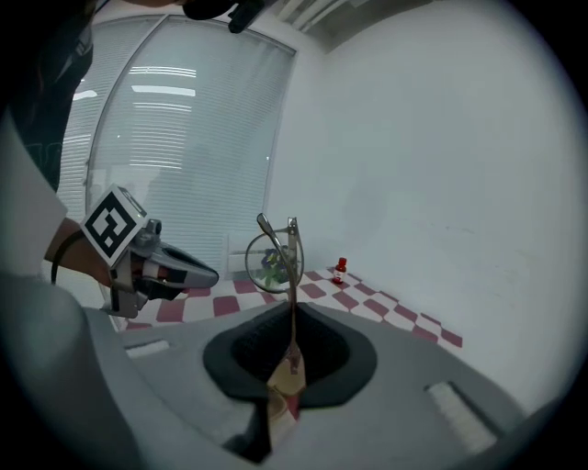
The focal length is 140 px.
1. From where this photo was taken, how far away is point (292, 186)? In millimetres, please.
901 millimetres
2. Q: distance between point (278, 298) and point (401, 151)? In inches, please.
27.6 inches
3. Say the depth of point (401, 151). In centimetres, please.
42.1 centimetres
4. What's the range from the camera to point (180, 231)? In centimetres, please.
63.3 centimetres
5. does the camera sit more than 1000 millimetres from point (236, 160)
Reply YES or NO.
NO
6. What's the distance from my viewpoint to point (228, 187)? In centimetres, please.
72.1 centimetres
